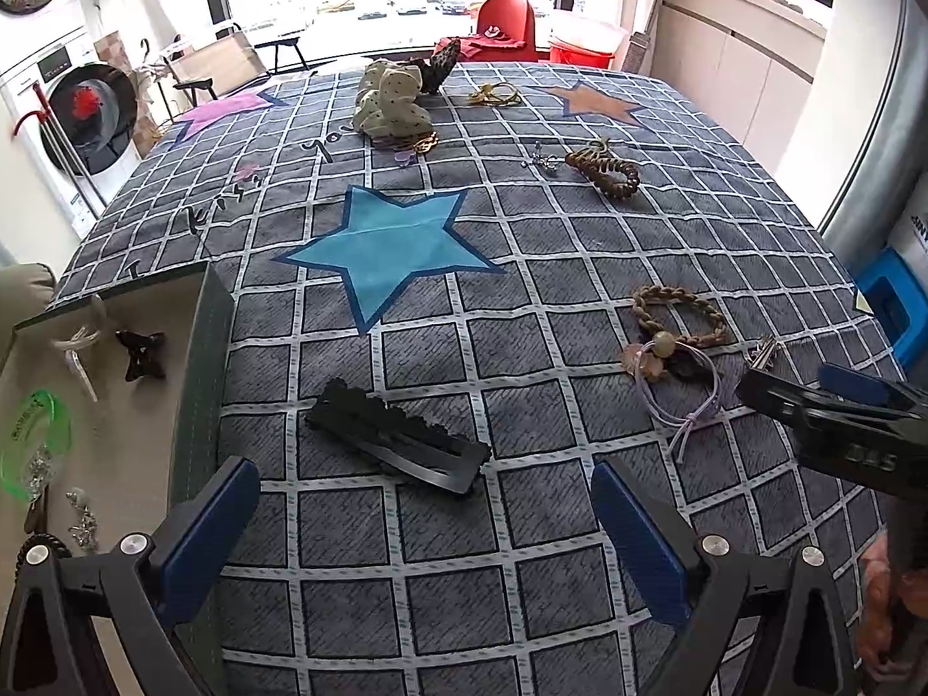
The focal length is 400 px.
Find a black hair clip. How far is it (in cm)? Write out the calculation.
Pixel: (398, 436)
Edges: (384, 466), (408, 414)
Size in pixels = sqrt((408 - 384)^2 + (466 - 414)^2) = 57 px
Physical size: about 2.5 cm
Distance = focal length * physical size / size in pixels = 400 * 2.5 / 57 = 17.5 cm
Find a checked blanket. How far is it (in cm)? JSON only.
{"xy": [550, 265], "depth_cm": 22.3}
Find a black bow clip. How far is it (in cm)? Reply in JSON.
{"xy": [142, 352], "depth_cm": 17.9}
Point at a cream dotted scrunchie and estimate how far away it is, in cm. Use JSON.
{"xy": [388, 103], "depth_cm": 29.9}
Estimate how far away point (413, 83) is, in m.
0.302
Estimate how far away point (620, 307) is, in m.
0.206
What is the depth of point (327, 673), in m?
0.114
